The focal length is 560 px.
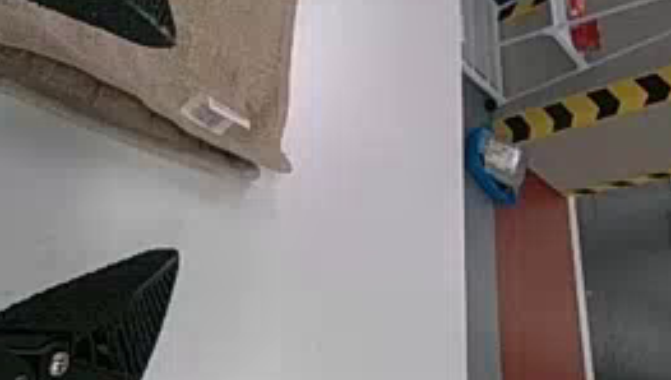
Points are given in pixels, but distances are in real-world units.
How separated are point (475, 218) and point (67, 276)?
210.0cm

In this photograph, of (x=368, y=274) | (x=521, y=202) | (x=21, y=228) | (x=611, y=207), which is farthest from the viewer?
(x=611, y=207)

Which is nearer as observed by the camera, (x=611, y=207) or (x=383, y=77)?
(x=383, y=77)

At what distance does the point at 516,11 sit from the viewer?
253.6cm

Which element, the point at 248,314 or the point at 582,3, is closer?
the point at 248,314

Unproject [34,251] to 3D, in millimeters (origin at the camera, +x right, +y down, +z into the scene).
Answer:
(-121, 24, 237)

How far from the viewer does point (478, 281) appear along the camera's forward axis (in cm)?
212.9

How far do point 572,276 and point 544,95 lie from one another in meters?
1.10

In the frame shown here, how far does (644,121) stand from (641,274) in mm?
2103

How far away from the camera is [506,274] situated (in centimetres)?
230.7

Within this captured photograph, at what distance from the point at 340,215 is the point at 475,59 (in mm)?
2093

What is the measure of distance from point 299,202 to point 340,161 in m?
0.05

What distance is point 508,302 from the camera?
2279 mm

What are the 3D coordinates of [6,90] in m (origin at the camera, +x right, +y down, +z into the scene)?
(-0.139, -0.043, 0.242)

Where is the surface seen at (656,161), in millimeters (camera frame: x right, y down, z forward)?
(1493, -127, 2447)

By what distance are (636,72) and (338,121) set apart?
204.4 cm

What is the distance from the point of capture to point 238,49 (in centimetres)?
32.5

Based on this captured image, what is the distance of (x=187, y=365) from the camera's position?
0.27 meters

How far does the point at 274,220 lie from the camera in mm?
330

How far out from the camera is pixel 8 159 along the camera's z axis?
0.780 ft

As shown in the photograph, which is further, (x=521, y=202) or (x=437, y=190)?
(x=521, y=202)

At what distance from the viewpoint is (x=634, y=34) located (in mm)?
2047

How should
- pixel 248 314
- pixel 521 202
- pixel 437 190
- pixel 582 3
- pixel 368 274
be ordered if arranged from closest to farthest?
pixel 248 314 → pixel 368 274 → pixel 437 190 → pixel 582 3 → pixel 521 202
